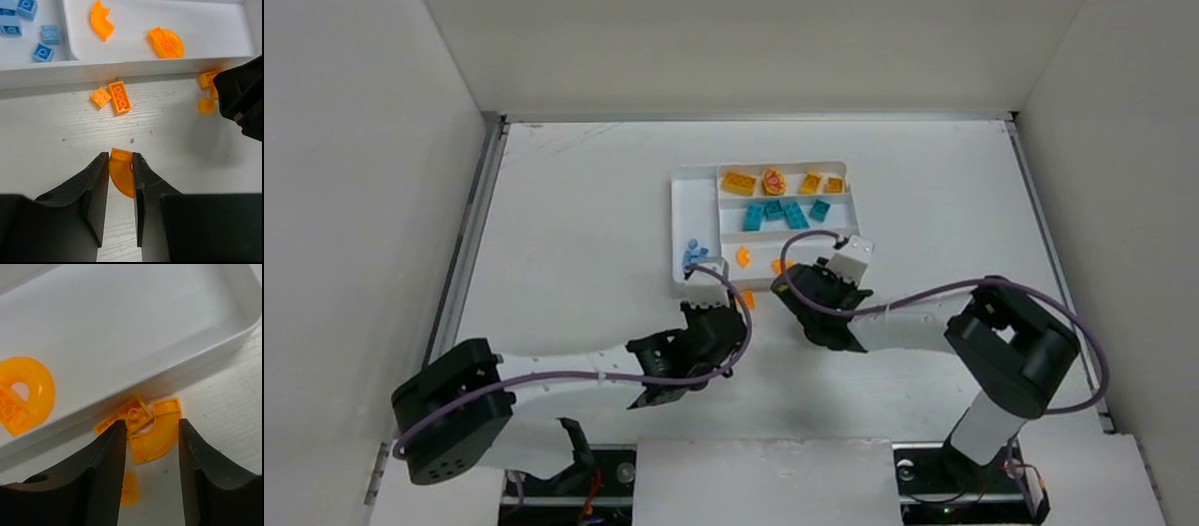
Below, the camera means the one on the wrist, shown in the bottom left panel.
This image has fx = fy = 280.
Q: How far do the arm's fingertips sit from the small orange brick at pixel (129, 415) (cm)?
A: 1.4 centimeters
